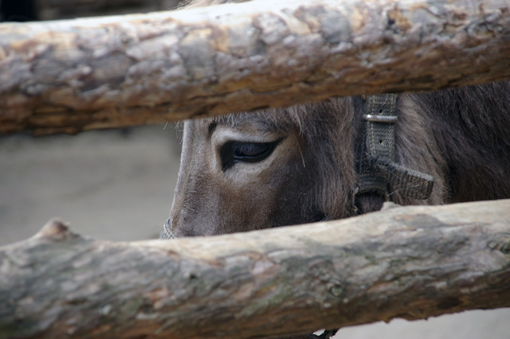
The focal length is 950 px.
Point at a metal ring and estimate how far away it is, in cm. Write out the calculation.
Position in the image: (380, 118)
Opposite edges: (363, 117), (398, 119)
Size in pixels = sqrt((398 - 363)**2 + (119 - 117)**2) = 35 px
True size ~ 3.3 cm
Depth = focal length * true size / size in pixels = 950 * 3.3 / 35 = 89.6 cm
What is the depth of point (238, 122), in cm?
91.2
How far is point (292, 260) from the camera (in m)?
0.66
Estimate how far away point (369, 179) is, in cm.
92.3
